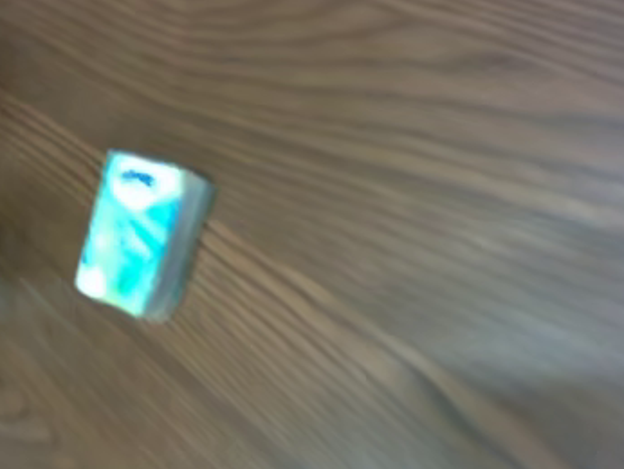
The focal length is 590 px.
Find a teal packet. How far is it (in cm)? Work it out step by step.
Location: (152, 202)
Opposite edges: (124, 309), (163, 163)
Span in the image = √((163 - 124)² + (309 - 163)²) = 151 px
Real span ≈ 7.4 cm
Depth = focal length × real span / span in the image = 590 × 7.4 / 151 = 28.9 cm
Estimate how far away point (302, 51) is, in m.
0.28
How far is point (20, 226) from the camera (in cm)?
37.7
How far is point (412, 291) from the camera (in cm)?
24.4
